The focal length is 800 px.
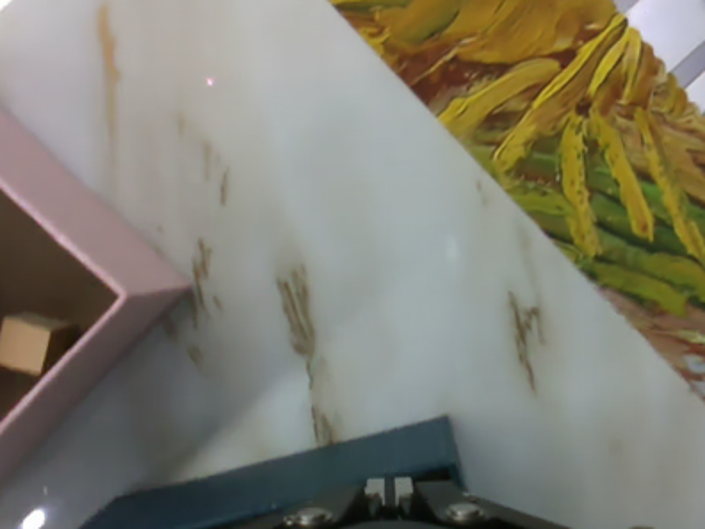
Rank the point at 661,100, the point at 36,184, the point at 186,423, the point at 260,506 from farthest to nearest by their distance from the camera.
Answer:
the point at 186,423, the point at 661,100, the point at 36,184, the point at 260,506

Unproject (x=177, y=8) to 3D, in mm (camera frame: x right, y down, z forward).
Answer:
(-72, -106, 341)

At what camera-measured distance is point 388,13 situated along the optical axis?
0.333m

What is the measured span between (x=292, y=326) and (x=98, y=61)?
0.137 metres

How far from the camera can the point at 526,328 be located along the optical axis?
332 mm

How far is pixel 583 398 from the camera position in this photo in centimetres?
33.1

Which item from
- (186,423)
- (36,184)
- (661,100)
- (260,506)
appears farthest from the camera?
(186,423)

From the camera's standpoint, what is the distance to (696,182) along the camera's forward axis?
325 millimetres

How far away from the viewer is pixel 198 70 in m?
0.341

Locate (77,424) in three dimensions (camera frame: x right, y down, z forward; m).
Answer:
(-0.116, 0.068, 0.350)

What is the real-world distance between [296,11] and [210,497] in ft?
0.648

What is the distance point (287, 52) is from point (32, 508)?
0.221 meters

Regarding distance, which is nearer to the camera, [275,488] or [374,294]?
[275,488]

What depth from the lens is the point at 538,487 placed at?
0.333m

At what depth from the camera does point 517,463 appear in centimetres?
33.4

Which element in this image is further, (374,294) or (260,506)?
(374,294)

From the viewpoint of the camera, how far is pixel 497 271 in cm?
33.3

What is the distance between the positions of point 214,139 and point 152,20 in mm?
55

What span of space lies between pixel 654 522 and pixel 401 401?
0.384 ft

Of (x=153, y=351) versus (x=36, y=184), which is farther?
(x=153, y=351)

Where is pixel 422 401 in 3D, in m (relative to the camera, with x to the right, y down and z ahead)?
(0.030, 0.058, 0.337)

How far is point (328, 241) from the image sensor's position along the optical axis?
33.8cm

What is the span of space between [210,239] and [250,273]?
2.2 cm
